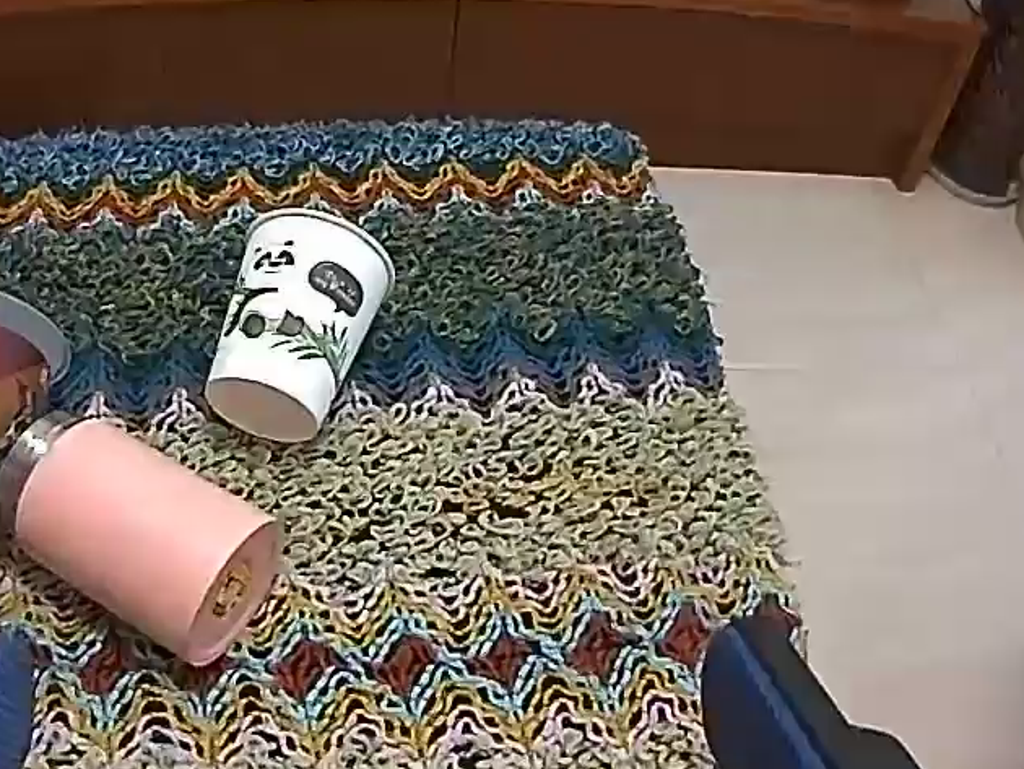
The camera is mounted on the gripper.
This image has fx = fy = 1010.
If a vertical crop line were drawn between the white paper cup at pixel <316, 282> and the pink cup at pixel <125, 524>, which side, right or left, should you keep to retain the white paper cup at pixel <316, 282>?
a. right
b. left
a. right
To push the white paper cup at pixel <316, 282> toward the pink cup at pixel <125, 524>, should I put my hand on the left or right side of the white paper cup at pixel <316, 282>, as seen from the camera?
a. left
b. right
b. right
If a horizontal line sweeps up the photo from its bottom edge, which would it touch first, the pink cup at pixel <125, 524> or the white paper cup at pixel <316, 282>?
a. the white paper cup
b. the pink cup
b. the pink cup
